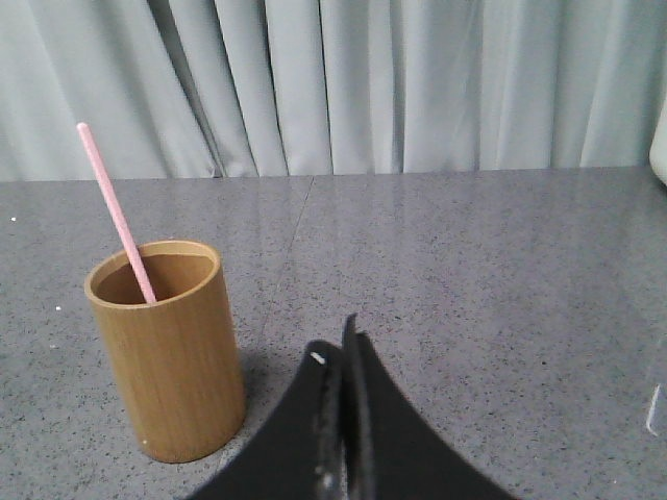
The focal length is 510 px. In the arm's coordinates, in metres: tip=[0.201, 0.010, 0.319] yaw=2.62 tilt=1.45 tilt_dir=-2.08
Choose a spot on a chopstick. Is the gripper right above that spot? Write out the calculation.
Chopstick: at (115, 208)
Spot straight below the gripper: below the image
Gap right in the image ~ -0.152 m
Gap up in the image ~ 0.224 m
Image right, in the arm's axes = (cos(yaw), sin(yaw)) = (cos(2.62), sin(2.62)) = (-0.867, 0.498)
Image up, in the arm's axes = (-sin(yaw), cos(yaw)) = (-0.498, -0.867)
Move = gap right * image right + gap up * image up = -0.152 * (-0.867, 0.498) + 0.224 * (-0.498, -0.867) = (0.020, -0.270) m
Goal = tip + move = (0.201, 0.010) + (0.020, -0.270) = (0.221, -0.260) m
Distance to move = sqrt(0.020**2 + (-0.270)**2) = 0.271 m
Lined up (within 0.02 m)? 0.271 >= 0.02, so no
